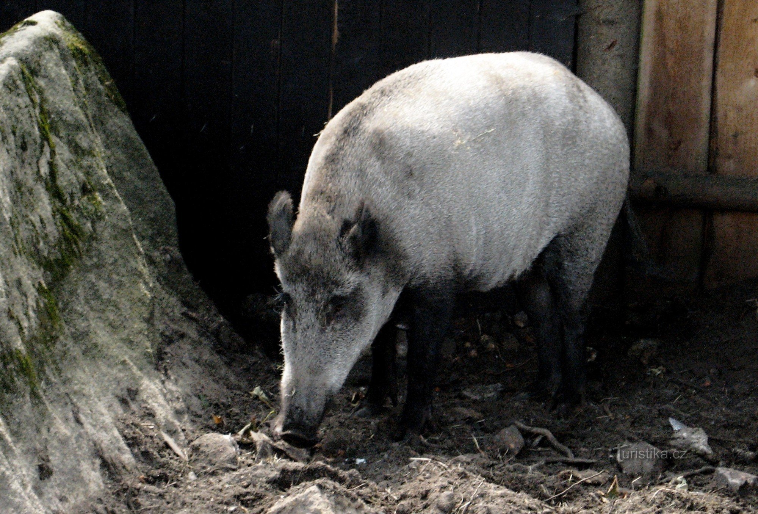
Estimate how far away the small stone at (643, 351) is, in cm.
550.8
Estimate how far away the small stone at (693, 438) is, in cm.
431.2
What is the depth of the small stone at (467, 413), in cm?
477.7
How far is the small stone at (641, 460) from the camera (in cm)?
411.7
